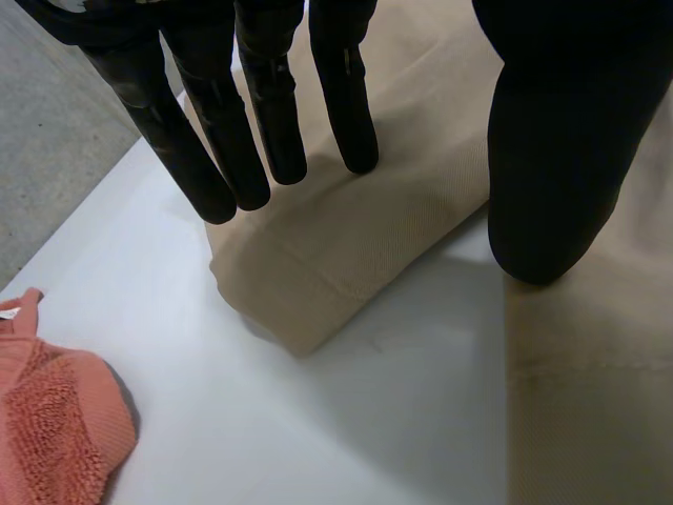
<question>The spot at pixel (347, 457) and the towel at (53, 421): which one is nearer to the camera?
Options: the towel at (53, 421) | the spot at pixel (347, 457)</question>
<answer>the spot at pixel (347, 457)</answer>
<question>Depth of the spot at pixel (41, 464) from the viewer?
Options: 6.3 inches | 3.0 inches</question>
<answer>6.3 inches</answer>
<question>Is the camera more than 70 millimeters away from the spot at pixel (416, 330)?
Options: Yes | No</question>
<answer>Yes</answer>
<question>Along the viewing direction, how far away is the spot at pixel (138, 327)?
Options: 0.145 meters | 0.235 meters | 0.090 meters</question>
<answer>0.235 meters</answer>
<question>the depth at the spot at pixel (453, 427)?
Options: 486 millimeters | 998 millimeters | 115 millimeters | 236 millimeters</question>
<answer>115 millimeters</answer>
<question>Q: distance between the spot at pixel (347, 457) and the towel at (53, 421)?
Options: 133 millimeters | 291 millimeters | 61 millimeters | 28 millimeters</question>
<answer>133 millimeters</answer>
